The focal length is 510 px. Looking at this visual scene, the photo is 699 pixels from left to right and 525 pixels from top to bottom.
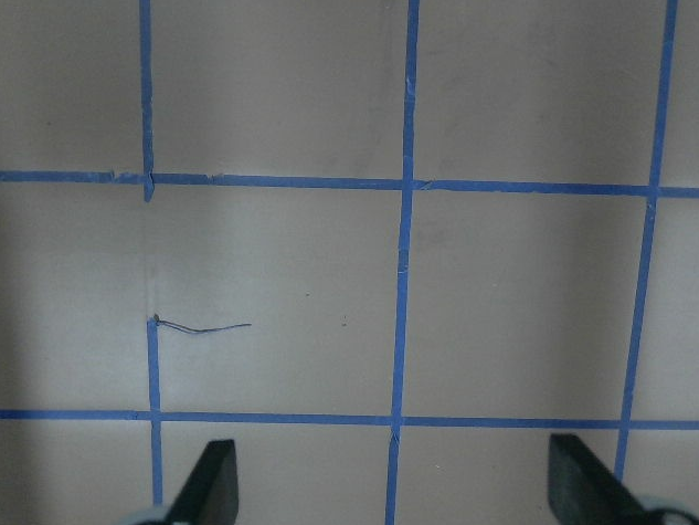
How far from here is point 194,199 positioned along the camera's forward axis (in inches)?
19.35

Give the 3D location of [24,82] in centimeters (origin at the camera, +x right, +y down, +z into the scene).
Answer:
(-30.1, -16.7, 47.4)

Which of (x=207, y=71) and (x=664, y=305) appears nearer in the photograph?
(x=207, y=71)

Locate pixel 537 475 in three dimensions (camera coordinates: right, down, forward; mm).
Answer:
(199, 226, 539)

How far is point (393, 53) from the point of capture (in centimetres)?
47.1

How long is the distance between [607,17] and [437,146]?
19.5 cm

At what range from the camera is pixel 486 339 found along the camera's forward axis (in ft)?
1.691

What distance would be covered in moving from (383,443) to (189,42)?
0.436 meters

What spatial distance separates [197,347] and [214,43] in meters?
0.291

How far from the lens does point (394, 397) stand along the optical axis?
52.4 centimetres

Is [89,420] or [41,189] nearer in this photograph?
[41,189]

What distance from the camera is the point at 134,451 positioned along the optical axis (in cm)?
53.2

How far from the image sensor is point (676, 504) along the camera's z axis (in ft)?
1.784

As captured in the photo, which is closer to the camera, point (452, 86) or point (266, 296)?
point (452, 86)

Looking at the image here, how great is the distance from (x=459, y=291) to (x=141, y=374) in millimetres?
331

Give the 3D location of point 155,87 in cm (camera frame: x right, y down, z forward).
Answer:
(-18.0, -16.2, 47.5)

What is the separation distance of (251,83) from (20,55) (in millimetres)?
214

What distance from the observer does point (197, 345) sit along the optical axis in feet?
1.687

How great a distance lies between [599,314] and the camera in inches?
20.13

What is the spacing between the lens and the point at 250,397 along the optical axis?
1.717ft

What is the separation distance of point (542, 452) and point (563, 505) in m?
0.446
